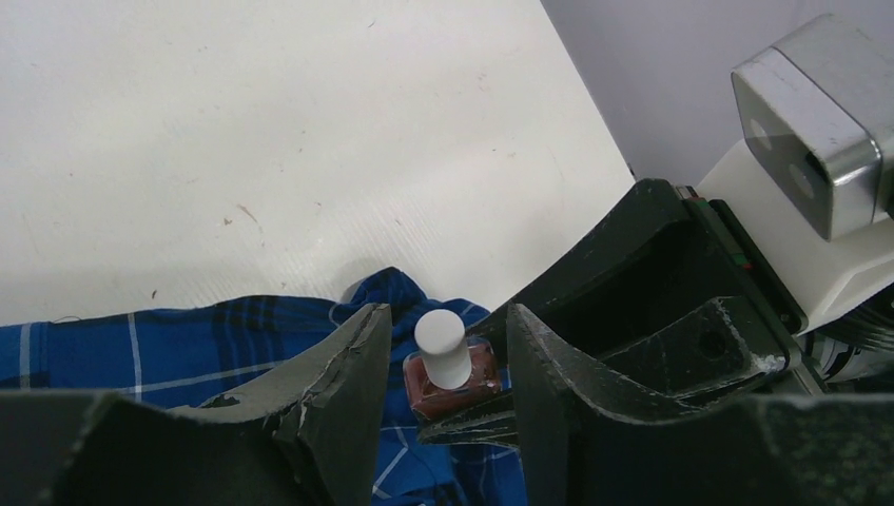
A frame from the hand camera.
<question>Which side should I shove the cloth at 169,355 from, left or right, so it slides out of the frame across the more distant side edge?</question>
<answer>left</answer>
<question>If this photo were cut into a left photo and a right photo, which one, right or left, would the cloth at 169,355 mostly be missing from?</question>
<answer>right</answer>
